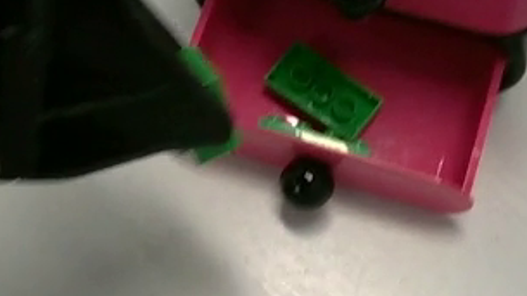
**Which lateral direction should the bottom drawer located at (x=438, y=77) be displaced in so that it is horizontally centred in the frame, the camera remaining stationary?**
Left

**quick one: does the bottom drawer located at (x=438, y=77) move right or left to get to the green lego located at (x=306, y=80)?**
Left

